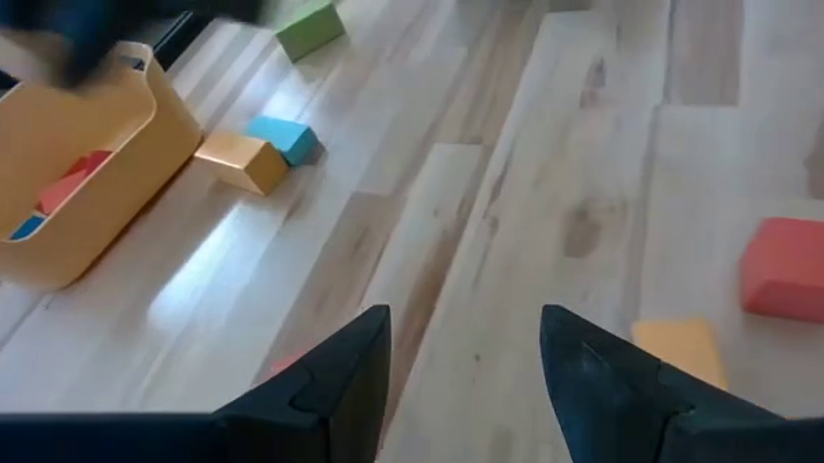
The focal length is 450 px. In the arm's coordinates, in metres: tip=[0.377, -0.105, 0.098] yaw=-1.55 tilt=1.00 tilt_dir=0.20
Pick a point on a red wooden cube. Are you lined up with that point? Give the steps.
Red wooden cube: at (800, 267)
Spot straight below the gripper: (521, 432)
Error right in the image ≈ 0.115 m
Error up in the image ≈ 0.044 m
Image right, in the arm's axes = (cos(yaw), sin(yaw)) = (cos(-1.55), sin(-1.55)) = (0.021, -1.000)
Image up, in the arm's axes = (-sin(yaw), cos(yaw)) = (1.000, 0.021)
Move = error right × image right + error up × image up = 0.115 × (0.021, -1.000) + 0.044 × (1.000, 0.021) = (0.046, -0.114) m
New position = tip + move = (0.377, -0.105) + (0.046, -0.114) = (0.423, -0.219) m
Distance to move = √(0.046² + (-0.114)²) = 0.123 m
Lined up (within 0.02 m)? 0.123 ≥ 0.02, so no
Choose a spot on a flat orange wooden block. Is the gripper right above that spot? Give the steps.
Flat orange wooden block: at (680, 347)
Spot straight below the gripper: (521, 432)
Error right in the image ≈ 0.070 m
Error up in the image ≈ 0.025 m
Image right, in the arm's axes = (cos(yaw), sin(yaw)) = (cos(-1.55), sin(-1.55)) = (0.021, -1.000)
Image up, in the arm's axes = (-sin(yaw), cos(yaw)) = (1.000, 0.021)
Move = error right × image right + error up × image up = 0.070 × (0.021, -1.000) + 0.025 × (1.000, 0.021) = (0.026, -0.069) m
New position = tip + move = (0.377, -0.105) + (0.026, -0.069) = (0.403, -0.174) m
Distance to move = √(0.026² + (-0.069)²) = 0.074 m
Lined up (within 0.02 m)? 0.074 ≥ 0.02, so no
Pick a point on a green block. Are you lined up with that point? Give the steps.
Green block: at (308, 28)
Spot straight below the gripper: (521, 432)
Error right in the image ≈ -0.147 m
Error up in the image ≈ 0.356 m
Image right, in the arm's axes = (cos(yaw), sin(yaw)) = (cos(-1.55), sin(-1.55)) = (0.021, -1.000)
Image up, in the arm's axes = (-sin(yaw), cos(yaw)) = (1.000, 0.021)
Move = error right × image right + error up × image up = -0.147 × (0.021, -1.000) + 0.356 × (1.000, 0.021) = (0.353, 0.154) m
New position = tip + move = (0.377, -0.105) + (0.353, 0.154) = (0.730, 0.049) m
Distance to move = √(0.353² + 0.154²) = 0.385 m
Lined up (within 0.02 m)? 0.385 ≥ 0.02, so no
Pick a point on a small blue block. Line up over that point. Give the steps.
Small blue block: at (285, 137)
Spot straight below the gripper: (521, 432)
Error right in the image ≈ -0.147 m
Error up in the image ≈ 0.215 m
Image right, in the arm's axes = (cos(yaw), sin(yaw)) = (cos(-1.55), sin(-1.55)) = (0.021, -1.000)
Image up, in the arm's axes = (-sin(yaw), cos(yaw)) = (1.000, 0.021)
Move = error right × image right + error up × image up = -0.147 × (0.021, -1.000) + 0.215 × (1.000, 0.021) = (0.212, 0.152) m
New position = tip + move = (0.377, -0.105) + (0.212, 0.152) = (0.589, 0.047) m
Distance to move = √(0.212² + 0.152²) = 0.261 m
Already lined up (within 0.02 m)? 0.261 ≥ 0.02, so no
